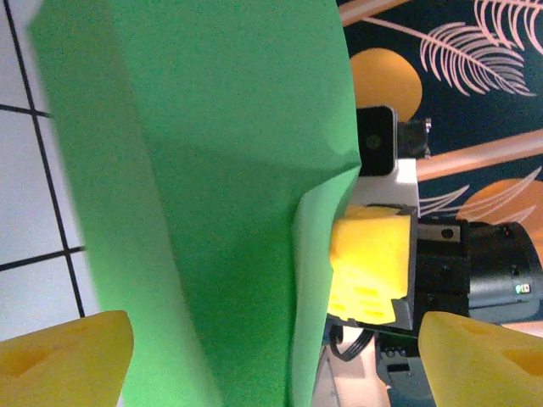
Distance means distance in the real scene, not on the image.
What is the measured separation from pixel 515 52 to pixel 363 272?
706mm

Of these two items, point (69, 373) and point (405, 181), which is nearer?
point (69, 373)

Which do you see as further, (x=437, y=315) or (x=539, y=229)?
(x=539, y=229)

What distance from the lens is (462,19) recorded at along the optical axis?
2.093ft

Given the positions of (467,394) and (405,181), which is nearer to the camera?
(467,394)

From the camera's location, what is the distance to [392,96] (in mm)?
691

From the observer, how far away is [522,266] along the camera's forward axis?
223 millimetres

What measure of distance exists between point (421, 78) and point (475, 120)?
0.439 feet

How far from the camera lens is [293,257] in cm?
11.9

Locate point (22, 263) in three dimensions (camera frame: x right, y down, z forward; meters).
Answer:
(-0.152, 0.036, 0.204)

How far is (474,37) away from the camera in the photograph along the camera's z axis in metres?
0.633

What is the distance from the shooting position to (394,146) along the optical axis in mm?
200

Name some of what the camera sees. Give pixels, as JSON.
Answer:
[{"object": "paper", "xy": [213, 170]}]

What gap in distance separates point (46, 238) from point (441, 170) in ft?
2.200

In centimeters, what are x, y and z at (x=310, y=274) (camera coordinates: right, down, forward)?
(1.5, 2.5, 12.3)

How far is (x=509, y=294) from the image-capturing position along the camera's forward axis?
22.9 cm

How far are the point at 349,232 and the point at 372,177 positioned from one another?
0.086m

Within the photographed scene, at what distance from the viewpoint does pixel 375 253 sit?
0.130 meters
